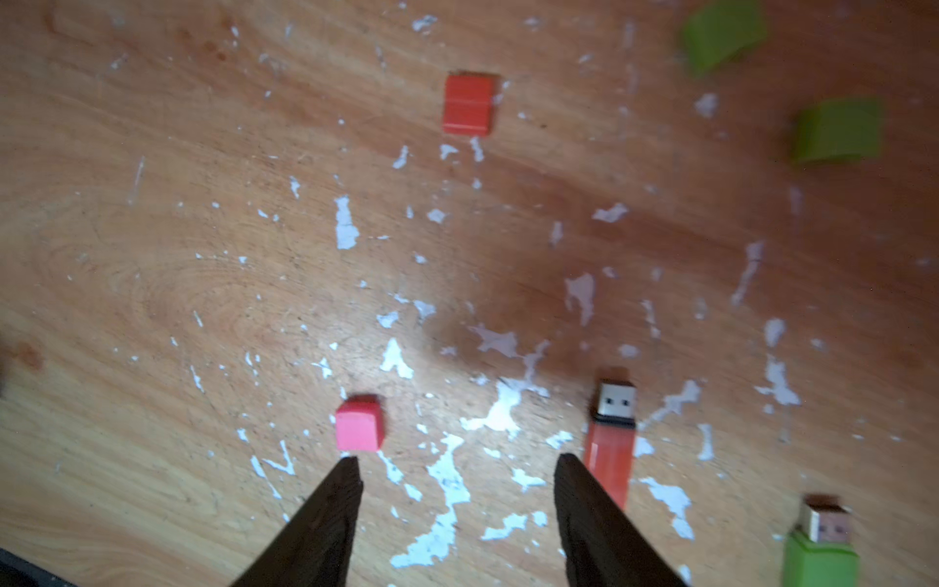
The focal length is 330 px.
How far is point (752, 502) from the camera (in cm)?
13.3
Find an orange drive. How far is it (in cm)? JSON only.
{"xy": [610, 447], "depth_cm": 12.7}
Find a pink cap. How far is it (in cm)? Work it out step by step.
Position in the image: (358, 422)
Endpoints: (335, 424), (385, 421)
Size in pixels = √((385 − 335)² + (424 − 421)²) = 50 px
Actual size ≈ 2.1 cm
Distance from the camera = focal length × actual size ÷ size in pixels = 330 × 2.1 ÷ 50 = 13.9 cm
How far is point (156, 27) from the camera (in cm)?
13.1
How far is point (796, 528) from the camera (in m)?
0.132
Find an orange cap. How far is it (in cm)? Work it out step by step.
Position in the image: (468, 104)
Endpoints: (445, 102), (491, 106)
Size in pixels = √((491 − 445)² + (106 − 102)²) = 46 px
Actual size ≈ 1.7 cm
Distance from the camera = focal length × actual size ÷ size in pixels = 330 × 1.7 ÷ 46 = 12.2 cm
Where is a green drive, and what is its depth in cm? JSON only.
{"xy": [820, 549], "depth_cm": 12.6}
